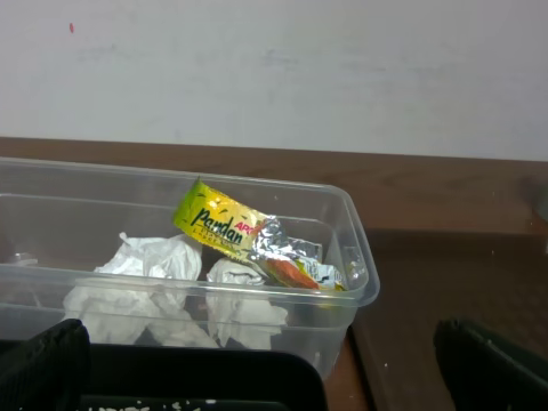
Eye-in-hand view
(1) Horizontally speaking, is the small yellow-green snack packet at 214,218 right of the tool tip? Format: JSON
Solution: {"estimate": false}
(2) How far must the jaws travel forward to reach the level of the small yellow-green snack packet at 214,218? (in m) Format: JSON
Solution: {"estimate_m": 0.192}
